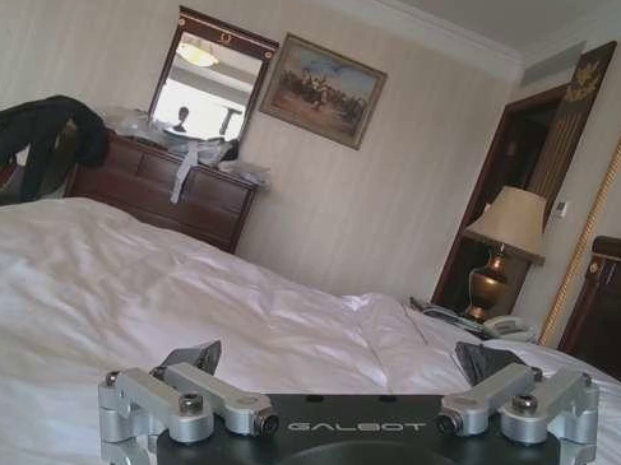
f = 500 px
<question>In this photo, does point (435, 83) lie less than 20 feet from the point the shot was taken from? True or false?</question>
<answer>true</answer>
<question>What distance is point (327, 112) from the camera at in feet?</question>
<answer>about 12.5 feet</answer>
<question>What is the depth value of point (236, 343) in feet?</question>
<answer>about 3.0 feet</answer>
